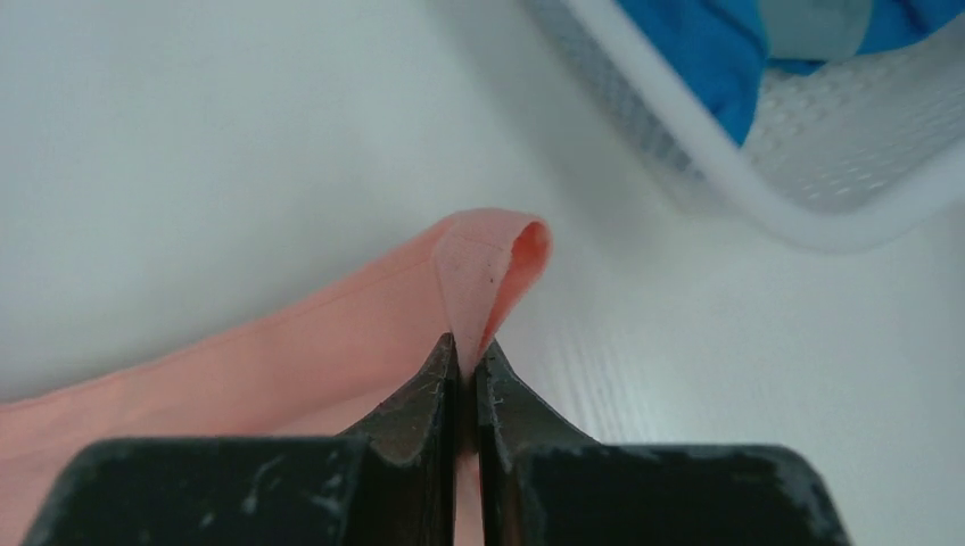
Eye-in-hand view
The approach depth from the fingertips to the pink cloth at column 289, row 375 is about 3 centimetres.
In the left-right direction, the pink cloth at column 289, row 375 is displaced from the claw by 9 centimetres to the left.
